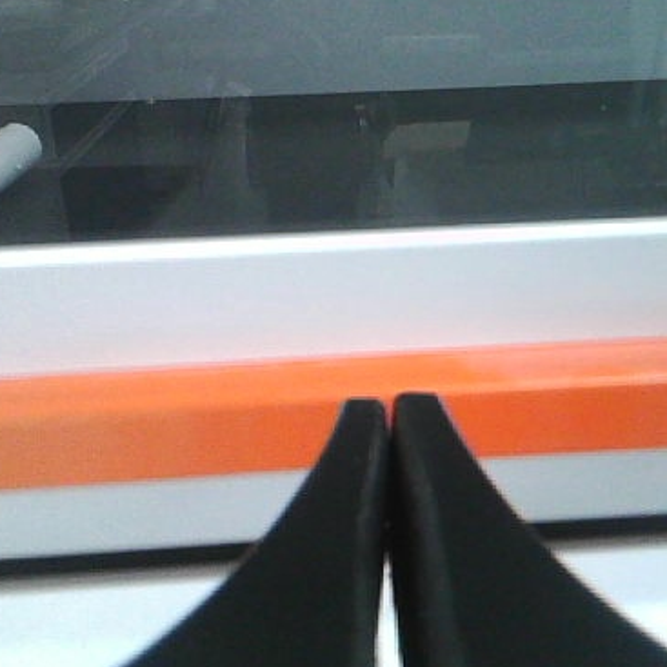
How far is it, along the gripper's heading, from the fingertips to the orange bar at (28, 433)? approx. 0.101 m
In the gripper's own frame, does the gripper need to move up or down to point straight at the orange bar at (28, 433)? down
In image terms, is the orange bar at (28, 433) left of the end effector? yes
